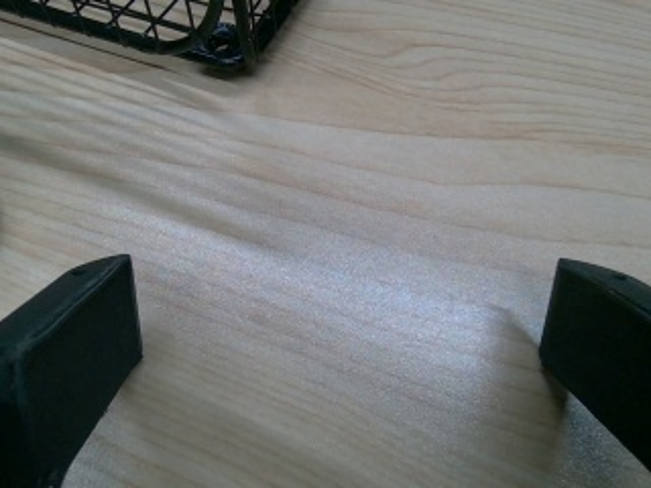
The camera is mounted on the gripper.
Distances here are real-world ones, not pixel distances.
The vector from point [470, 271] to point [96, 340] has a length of 8.2 cm.
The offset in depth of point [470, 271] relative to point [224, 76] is -2.6 cm.
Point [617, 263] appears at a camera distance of 11.2 cm.
